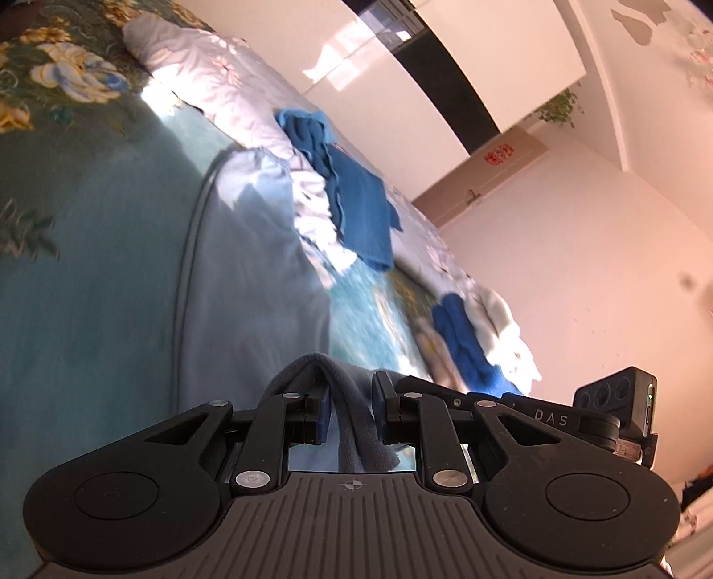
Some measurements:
From the camera's viewpoint, the closer of point (479,32) and point (413,239) is point (413,239).
Point (502,227) appears at a camera distance of 2897 mm.
Straight-line distance, point (412,41) to point (220,378): 1977 mm.
From the viewpoint of this photo, point (412,41) is 1410 mm away.
Point (413,239) and point (479,32) are 1532 mm apart.
Point (367,362) sits 459 mm from the camera.
Of the two, point (220,378) and point (136,380), the farther is point (220,378).
